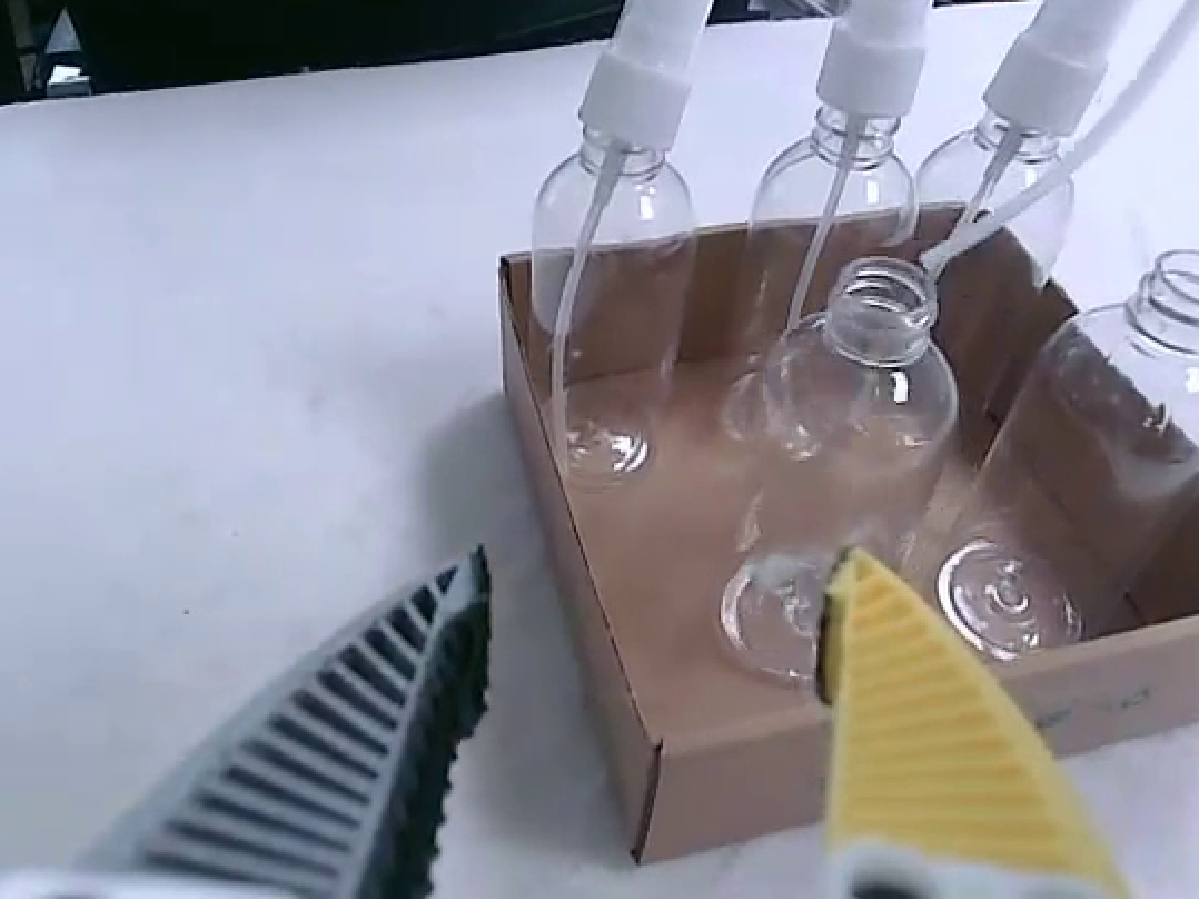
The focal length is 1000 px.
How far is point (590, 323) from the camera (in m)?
0.269
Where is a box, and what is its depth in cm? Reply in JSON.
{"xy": [717, 753], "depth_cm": 19.8}
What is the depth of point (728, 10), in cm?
75.4
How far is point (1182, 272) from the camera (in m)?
0.205
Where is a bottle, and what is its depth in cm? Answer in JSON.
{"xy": [615, 219], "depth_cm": 24.9}
